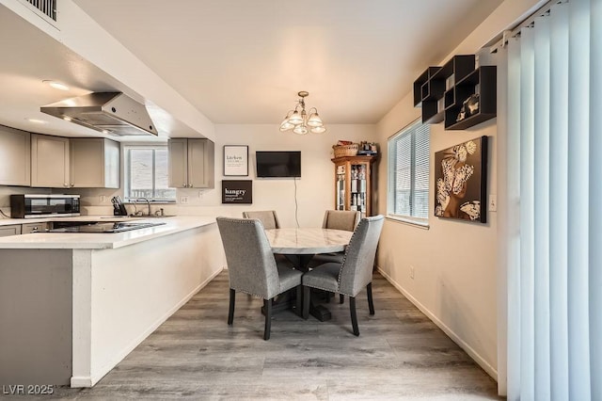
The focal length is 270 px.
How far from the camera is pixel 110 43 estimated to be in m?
1.95

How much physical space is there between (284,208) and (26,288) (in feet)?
10.1

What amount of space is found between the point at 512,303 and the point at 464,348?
755 mm

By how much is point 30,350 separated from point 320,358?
1783 mm

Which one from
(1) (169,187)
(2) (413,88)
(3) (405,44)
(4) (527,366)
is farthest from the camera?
(1) (169,187)

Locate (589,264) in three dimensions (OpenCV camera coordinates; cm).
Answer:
(120, 27, 112)

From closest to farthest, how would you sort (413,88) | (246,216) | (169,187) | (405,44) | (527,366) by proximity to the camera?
(527,366), (405,44), (413,88), (246,216), (169,187)

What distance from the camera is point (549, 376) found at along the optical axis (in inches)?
51.5

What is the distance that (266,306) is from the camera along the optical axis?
7.15 ft

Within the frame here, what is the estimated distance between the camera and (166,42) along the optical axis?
6.69 ft

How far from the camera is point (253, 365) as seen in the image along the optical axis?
5.97ft

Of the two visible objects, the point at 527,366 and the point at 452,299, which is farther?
the point at 452,299

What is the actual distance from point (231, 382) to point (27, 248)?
1.45 m

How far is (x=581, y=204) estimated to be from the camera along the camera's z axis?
1162 millimetres

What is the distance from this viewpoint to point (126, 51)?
2133 millimetres

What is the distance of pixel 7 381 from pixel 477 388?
2.81 meters

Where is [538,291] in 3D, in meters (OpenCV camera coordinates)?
(1.18, 0.45, 1.34)

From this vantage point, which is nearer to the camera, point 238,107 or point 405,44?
point 405,44

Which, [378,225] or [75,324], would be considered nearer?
[75,324]

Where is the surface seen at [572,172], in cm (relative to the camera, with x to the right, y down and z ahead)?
(119, -12, 118)

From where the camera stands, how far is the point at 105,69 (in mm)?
1917

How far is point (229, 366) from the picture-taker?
1.81 metres

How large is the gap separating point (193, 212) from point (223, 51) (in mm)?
2743
